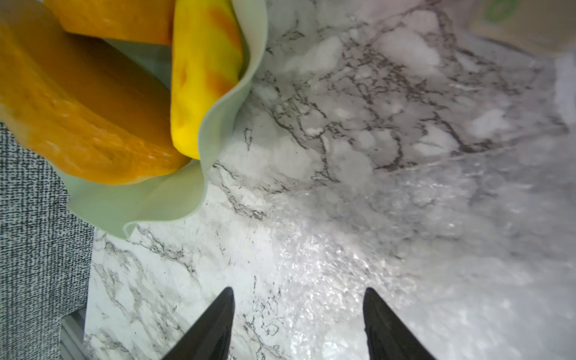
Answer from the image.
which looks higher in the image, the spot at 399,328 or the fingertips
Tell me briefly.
In the image, the fingertips appear higher than the spot at 399,328.

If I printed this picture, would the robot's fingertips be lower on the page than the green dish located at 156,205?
Yes.

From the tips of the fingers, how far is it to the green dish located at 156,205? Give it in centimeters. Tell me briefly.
Measured at the fingertips, my distance to the green dish located at 156,205 is 9 cm.

